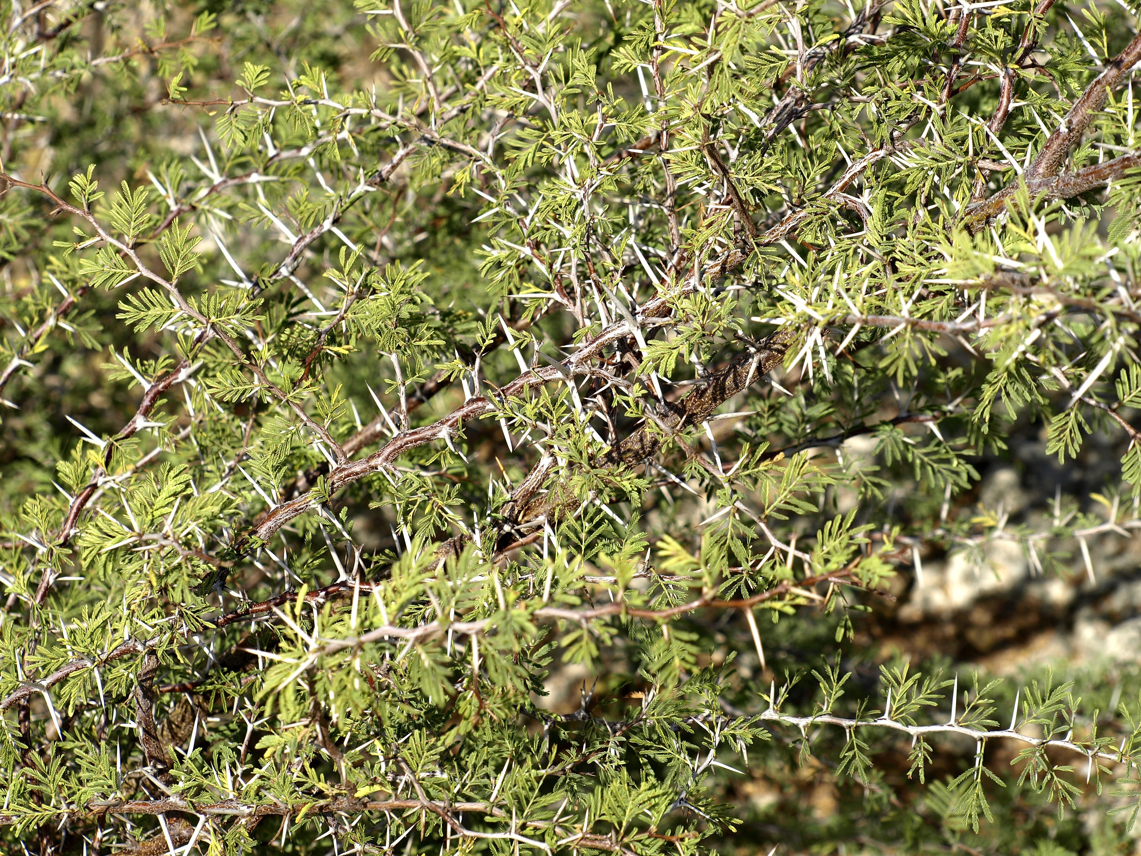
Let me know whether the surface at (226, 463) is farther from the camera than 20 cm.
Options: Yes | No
Yes
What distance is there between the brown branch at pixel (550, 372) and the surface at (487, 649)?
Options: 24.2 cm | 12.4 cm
12.4 cm
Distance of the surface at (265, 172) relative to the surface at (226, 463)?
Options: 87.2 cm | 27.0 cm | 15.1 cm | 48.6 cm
15.1 cm
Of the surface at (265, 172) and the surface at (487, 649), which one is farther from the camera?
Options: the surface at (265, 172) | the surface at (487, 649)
the surface at (265, 172)
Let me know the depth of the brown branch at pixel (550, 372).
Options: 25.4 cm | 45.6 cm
45.6 cm
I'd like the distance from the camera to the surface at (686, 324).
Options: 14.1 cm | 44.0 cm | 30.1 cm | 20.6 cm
44.0 cm
